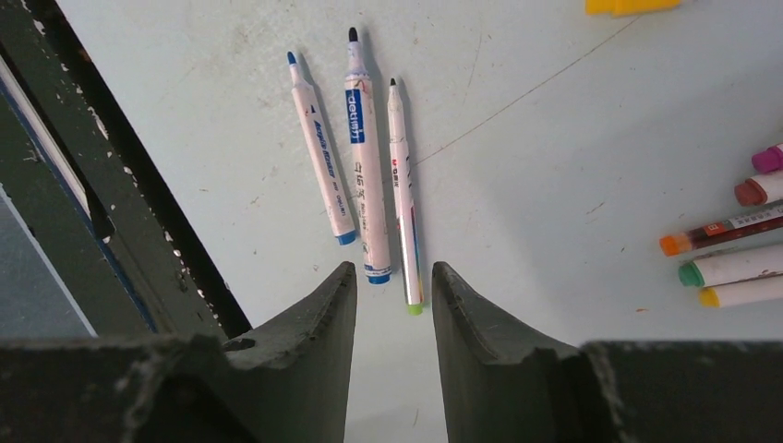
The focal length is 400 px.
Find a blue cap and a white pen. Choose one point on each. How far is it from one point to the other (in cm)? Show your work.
Blue cap: at (346, 239), depth ≈ 23.2 cm
White pen: at (330, 180), depth ≈ 22.6 cm
Difference across the image ≈ 3.5 cm
Depth difference = 23.2 − 22.6 = 0.6 cm
Distance = √(difference across the image² + depth difference²) = √(3.5² + 0.6²) = 3.6 cm
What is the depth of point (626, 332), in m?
0.210
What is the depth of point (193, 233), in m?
0.277
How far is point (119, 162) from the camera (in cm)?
27.7
